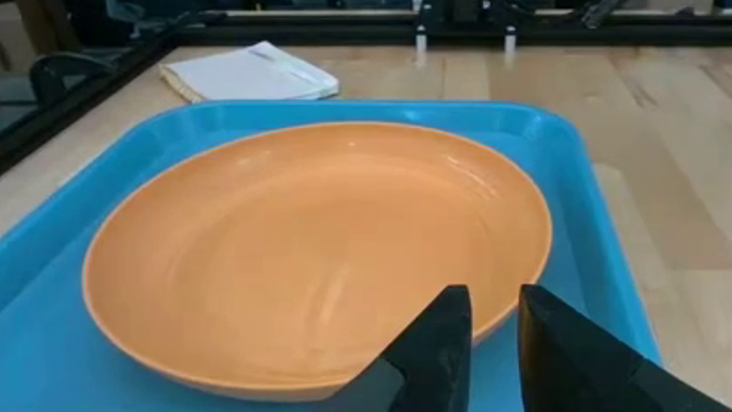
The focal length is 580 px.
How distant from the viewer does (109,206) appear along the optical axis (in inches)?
16.82

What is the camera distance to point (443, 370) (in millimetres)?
70

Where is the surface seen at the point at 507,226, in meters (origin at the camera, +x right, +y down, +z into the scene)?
(0.086, 0.012, 0.343)

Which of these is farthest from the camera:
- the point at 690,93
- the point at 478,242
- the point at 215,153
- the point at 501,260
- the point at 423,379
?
the point at 690,93

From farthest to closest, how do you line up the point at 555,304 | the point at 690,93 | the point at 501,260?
1. the point at 690,93
2. the point at 501,260
3. the point at 555,304

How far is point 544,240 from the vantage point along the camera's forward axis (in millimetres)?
295

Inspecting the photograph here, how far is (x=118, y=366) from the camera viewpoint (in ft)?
0.97

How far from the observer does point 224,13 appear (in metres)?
0.83

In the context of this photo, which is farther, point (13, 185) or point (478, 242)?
point (13, 185)

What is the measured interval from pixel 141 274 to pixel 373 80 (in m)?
0.36

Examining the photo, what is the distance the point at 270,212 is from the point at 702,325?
0.27 metres

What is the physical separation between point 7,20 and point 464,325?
10.814 feet

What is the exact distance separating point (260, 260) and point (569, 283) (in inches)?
7.24

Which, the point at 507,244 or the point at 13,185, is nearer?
the point at 507,244

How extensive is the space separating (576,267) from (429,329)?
0.899 ft

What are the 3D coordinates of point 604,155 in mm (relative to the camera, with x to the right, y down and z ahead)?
(194, -41, 447)

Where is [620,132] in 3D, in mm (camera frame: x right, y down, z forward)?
(223, -65, 480)

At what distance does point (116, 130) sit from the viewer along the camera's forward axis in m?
0.55

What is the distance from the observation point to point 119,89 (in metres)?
0.64

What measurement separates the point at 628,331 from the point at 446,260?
116 mm

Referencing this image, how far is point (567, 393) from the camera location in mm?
70

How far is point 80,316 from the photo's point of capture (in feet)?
1.08

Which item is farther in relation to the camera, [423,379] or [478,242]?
[478,242]
